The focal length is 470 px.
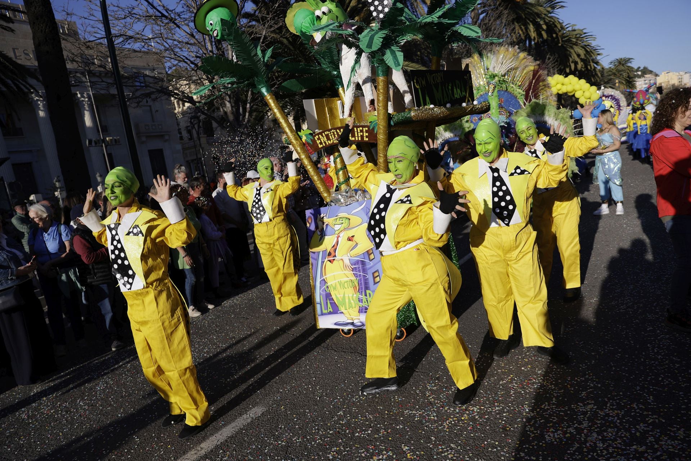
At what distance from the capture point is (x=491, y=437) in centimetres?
275

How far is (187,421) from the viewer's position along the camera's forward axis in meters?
3.30

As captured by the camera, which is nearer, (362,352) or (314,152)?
(362,352)

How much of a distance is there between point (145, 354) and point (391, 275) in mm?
1795

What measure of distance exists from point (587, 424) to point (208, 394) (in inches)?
110

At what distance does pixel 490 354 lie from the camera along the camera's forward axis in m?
3.83

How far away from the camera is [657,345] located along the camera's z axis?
3.55 metres

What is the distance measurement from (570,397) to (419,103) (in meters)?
2.77

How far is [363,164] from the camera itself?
4.12 metres

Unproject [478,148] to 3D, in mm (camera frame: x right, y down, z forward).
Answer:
(986, -606, 3492)

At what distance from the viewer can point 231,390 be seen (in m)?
3.91

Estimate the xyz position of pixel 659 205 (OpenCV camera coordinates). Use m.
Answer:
(2.49, -0.20, 3.75)

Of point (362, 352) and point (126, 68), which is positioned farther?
point (126, 68)

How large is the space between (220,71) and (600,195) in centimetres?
746

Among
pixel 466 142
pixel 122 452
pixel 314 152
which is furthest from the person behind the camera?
pixel 466 142

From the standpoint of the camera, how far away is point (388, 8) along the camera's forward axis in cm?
417

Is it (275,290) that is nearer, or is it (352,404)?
(352,404)

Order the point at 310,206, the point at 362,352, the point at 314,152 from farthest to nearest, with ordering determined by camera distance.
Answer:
1. the point at 310,206
2. the point at 314,152
3. the point at 362,352

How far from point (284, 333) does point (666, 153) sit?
3805 mm

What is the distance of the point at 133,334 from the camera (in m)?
3.26

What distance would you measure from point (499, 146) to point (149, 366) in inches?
117

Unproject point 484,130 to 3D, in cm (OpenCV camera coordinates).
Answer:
(101, -73, 344)

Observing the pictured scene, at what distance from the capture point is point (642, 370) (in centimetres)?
323
